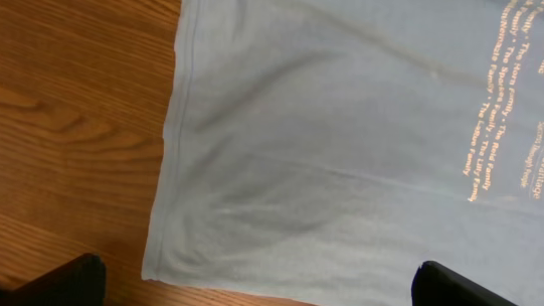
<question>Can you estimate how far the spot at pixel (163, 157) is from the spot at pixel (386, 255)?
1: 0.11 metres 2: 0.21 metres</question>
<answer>2</answer>
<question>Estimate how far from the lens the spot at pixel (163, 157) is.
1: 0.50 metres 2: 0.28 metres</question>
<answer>2</answer>
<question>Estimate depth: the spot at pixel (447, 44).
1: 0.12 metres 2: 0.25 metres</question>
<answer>2</answer>
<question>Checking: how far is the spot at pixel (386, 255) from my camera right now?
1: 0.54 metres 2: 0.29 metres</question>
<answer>2</answer>
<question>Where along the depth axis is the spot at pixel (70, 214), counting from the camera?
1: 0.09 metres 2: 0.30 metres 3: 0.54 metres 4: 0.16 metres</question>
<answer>2</answer>
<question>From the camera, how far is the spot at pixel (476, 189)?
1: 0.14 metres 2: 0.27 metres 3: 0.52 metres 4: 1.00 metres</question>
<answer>2</answer>
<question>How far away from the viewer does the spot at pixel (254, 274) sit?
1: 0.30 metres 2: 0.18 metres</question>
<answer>1</answer>
